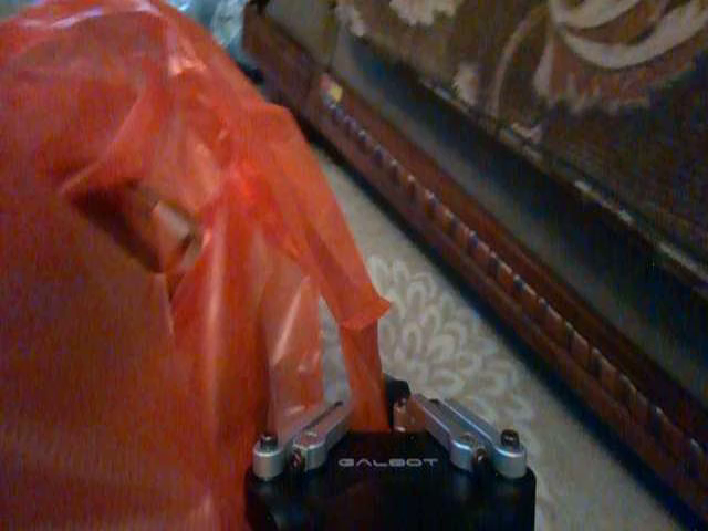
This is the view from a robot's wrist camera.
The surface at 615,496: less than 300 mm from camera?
No
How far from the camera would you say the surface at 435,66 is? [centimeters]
44.5 cm
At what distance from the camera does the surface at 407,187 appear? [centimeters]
60.3 cm
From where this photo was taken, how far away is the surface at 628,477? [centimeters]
52.7 cm
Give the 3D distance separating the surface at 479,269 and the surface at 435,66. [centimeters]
23.2 cm
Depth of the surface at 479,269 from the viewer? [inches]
21.6 in
